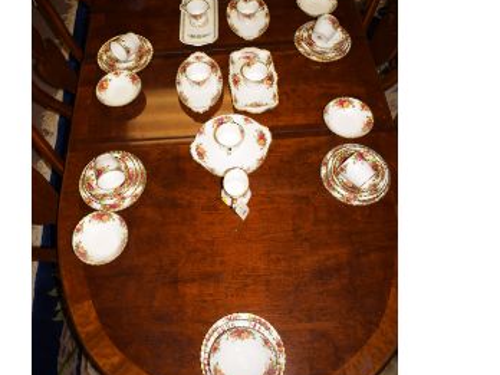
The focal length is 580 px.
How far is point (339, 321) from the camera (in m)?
1.767
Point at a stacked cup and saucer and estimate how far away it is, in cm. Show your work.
Location: (322, 39)
Opposite edges: (295, 36), (349, 42)
Size in the image = sqrt((349 - 295)**2 + (42 - 36)**2) = 54 px
True size ~ 21.3 cm
Depth = focal length * true size / size in the image = 580 * 21.3 / 54 = 228.8 cm
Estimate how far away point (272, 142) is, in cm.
206.6
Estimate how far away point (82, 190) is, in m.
2.010
